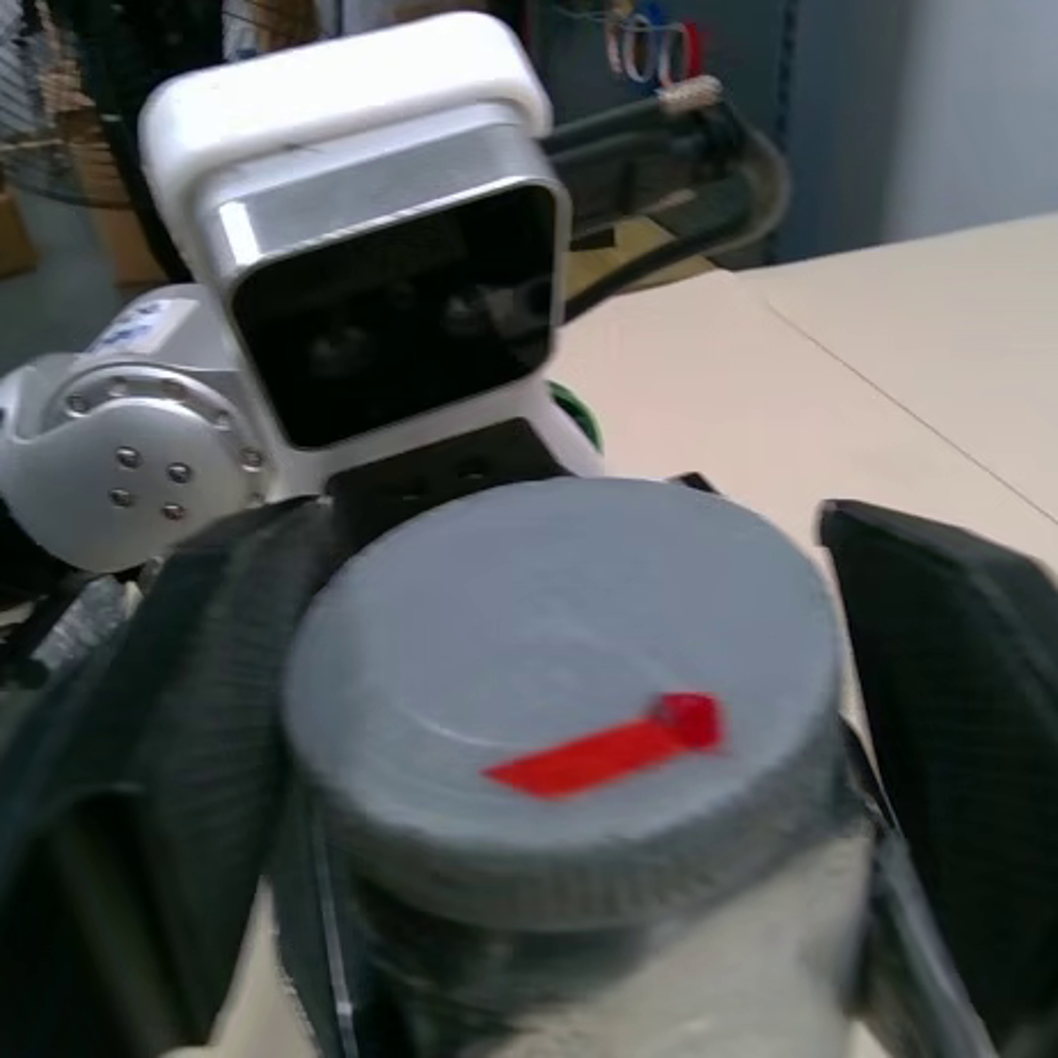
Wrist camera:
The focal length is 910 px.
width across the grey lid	1.7 inches.
